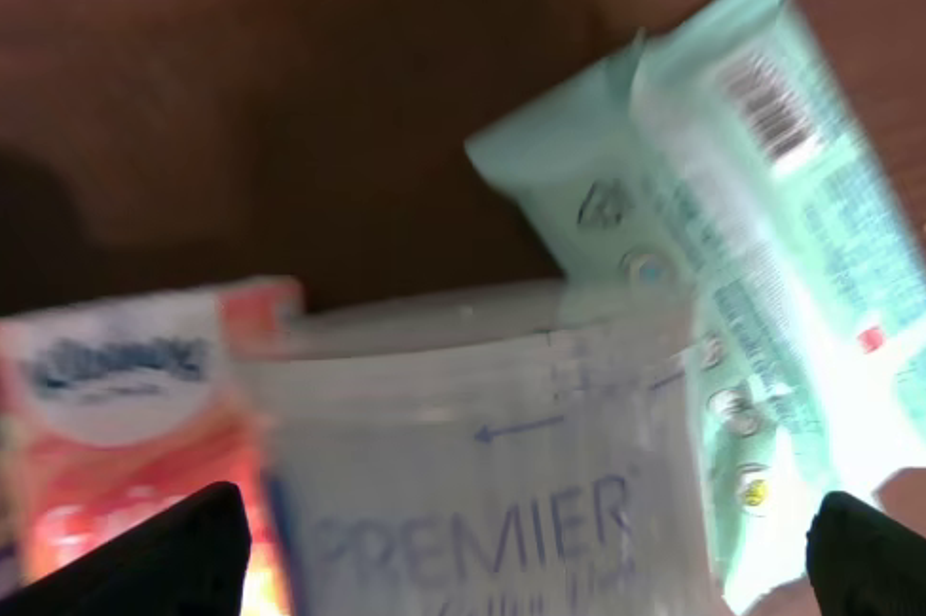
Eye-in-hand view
Move the jaws to point at the barcode: how far each way?
(1) right 5.0 cm; up 5.6 cm (2) right 5.0 cm; down 5.6 cm (3) left 5.0 cm; up 5.6 cm (4) left 5.0 cm; down 5.6 cm
Answer:
1
Say how far the tool tip is from the pale green soft pack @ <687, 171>.
(1) 3.6 cm (2) 5.4 cm (3) 8.0 cm (4) 2.5 cm
Answer:
3
Say the move that gets the fingers lined up with the packet @ <112, 398>.
(1) left 7.7 cm; up 0.8 cm (2) right 7.7 cm; up 0.8 cm
Answer:
1
How far must you still advance to be level with the packet @ <112, 398>, in centimeters?
Answer:
2.2 cm
From the tips of the fingers, how far forward along the approach axis is the barcode?
(1) 7.5 cm (2) 3.5 cm
Answer:
1
